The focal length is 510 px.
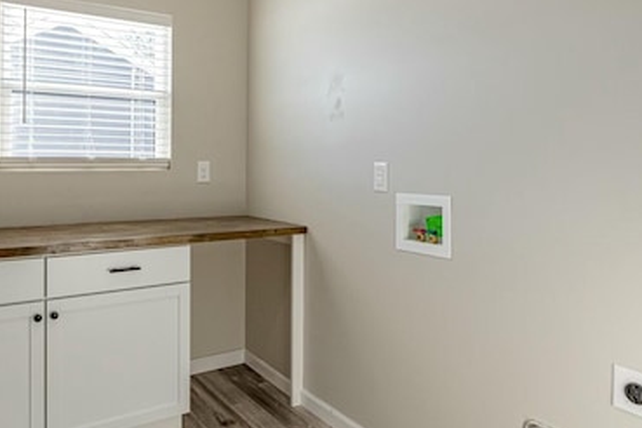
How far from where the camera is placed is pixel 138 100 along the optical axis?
2760 mm

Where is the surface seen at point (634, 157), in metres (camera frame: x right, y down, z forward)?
(0.82, -0.16, 1.50)

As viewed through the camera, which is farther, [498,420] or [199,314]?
[199,314]

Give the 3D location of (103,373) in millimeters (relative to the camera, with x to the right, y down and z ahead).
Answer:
(-930, 671, 2151)

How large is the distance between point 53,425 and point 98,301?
51cm

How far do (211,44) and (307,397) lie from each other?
206 cm

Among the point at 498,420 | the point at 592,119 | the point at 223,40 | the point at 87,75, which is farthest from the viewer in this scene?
the point at 223,40

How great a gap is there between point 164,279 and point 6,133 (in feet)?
3.61

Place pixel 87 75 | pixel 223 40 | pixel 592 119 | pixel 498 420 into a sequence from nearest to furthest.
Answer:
pixel 592 119 < pixel 498 420 < pixel 87 75 < pixel 223 40

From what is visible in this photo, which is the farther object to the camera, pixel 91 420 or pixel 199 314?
pixel 199 314

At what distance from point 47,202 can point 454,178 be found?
1.96 meters

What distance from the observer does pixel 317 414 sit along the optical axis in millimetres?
2693

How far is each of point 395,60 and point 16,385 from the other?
6.58 ft

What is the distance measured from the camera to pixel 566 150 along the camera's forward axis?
5.37 feet

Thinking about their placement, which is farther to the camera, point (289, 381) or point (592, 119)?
point (289, 381)

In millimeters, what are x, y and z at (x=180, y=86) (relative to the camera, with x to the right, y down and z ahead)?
(-837, -755, 2884)

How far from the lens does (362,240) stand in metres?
2.37

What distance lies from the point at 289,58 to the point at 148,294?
1458 mm

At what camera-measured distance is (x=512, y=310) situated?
6.00ft

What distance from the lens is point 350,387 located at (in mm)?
2503

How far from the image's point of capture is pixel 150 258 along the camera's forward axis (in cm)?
223

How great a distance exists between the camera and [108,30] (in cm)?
261

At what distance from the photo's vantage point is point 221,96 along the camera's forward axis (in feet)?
10.0
